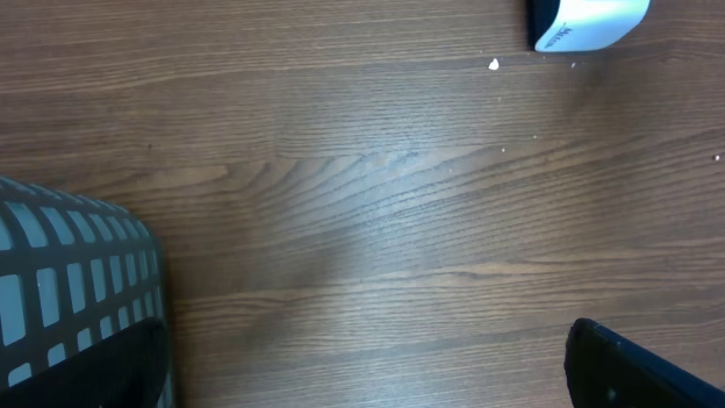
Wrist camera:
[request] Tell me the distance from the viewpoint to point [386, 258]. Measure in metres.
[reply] 0.377m.
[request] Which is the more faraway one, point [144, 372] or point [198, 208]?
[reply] Point [198, 208].
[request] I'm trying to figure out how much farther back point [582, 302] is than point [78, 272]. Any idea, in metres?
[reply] 0.204m.
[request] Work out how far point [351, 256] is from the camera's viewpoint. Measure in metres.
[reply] 0.374m.
